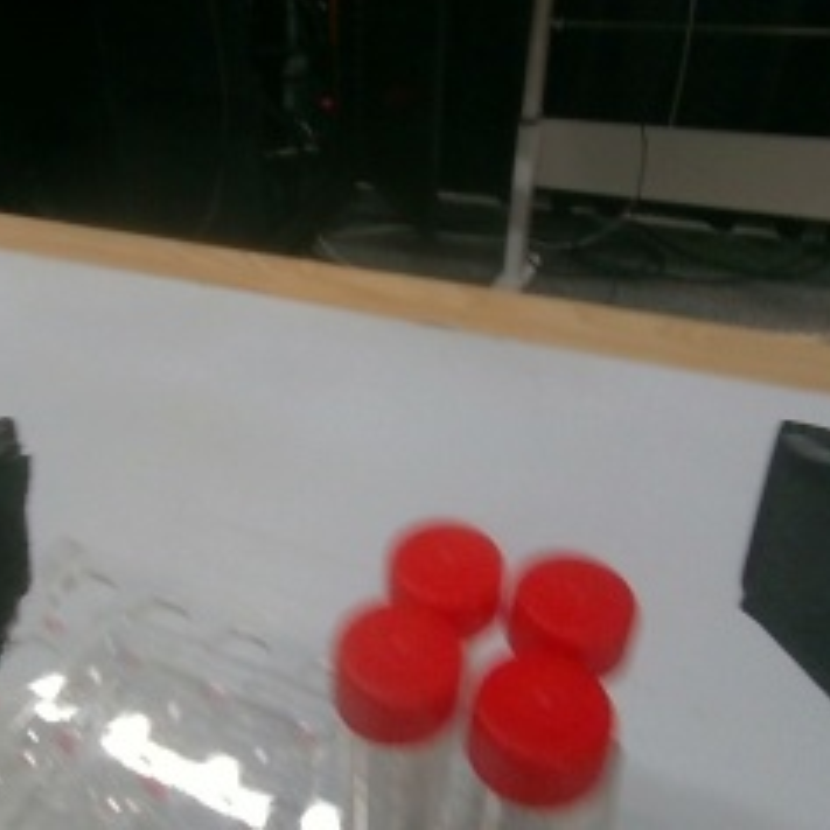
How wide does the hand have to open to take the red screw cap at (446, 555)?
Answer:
around 0.020 meters
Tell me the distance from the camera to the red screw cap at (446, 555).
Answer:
around 0.133 meters
